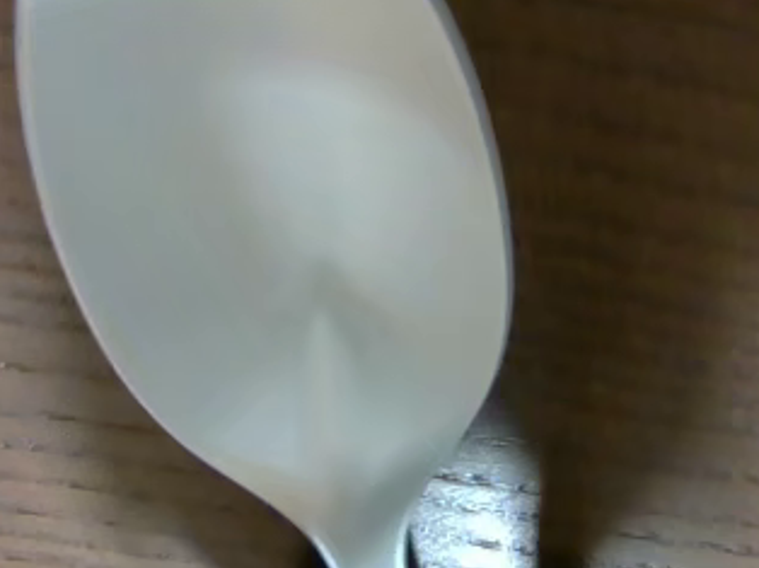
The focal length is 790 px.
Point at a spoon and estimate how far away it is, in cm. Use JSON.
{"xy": [259, 138], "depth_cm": 6.8}
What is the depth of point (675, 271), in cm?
7.8
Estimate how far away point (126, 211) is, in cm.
7.1
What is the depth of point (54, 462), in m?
0.09
